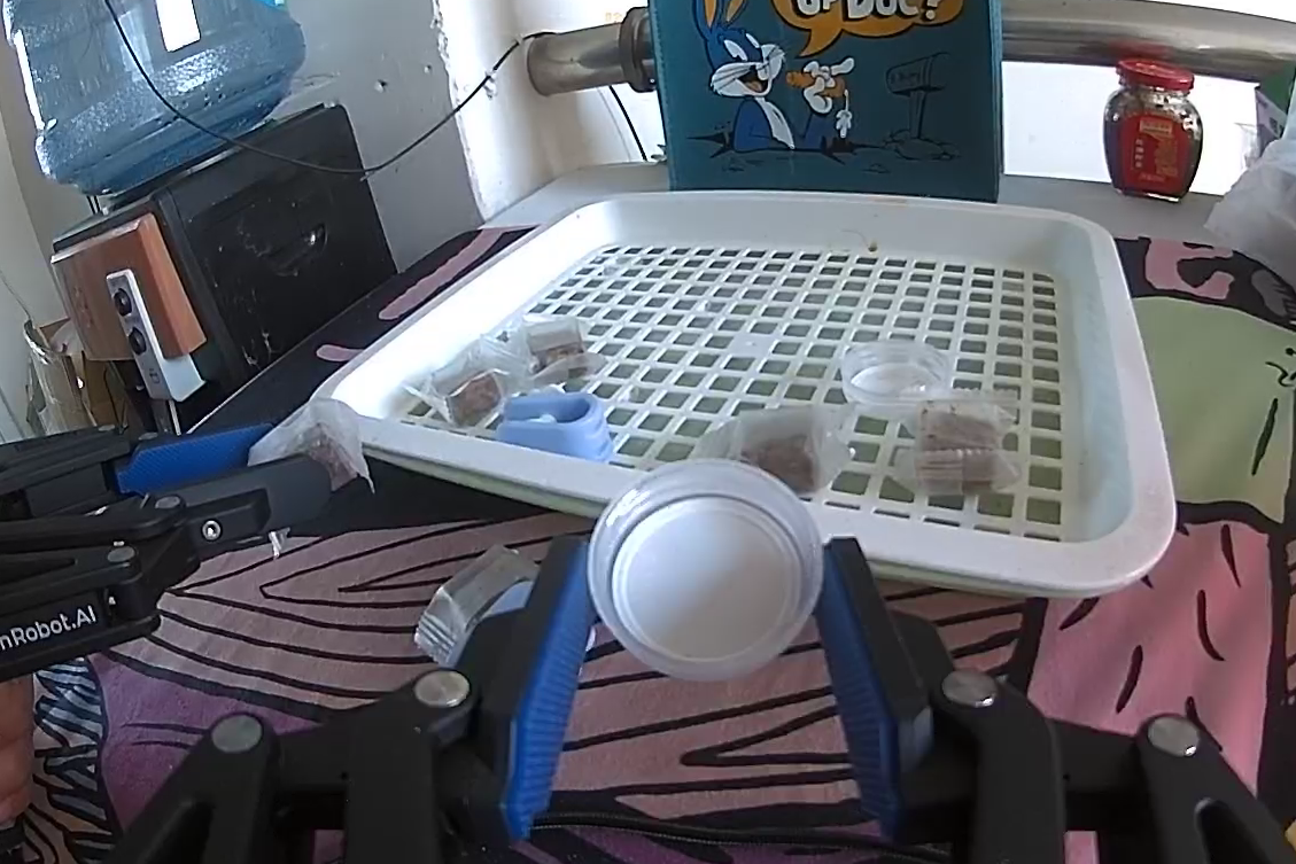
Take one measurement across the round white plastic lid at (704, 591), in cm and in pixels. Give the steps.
Physical size ~ 4.0 cm
Edge pixels: (704, 461), (704, 679)
Size in the image = 679 - 461 = 218 px
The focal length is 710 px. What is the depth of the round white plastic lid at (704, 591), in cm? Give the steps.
Depth = focal length * physical size / size in the image = 710 * 4.0 / 218 = 13.0 cm
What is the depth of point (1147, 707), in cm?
14.2
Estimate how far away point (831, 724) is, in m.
0.161
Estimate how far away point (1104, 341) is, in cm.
23.2
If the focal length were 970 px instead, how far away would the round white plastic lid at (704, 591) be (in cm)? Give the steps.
Depth = focal length * physical size / size in the image = 970 * 4.0 / 218 = 17.8 cm
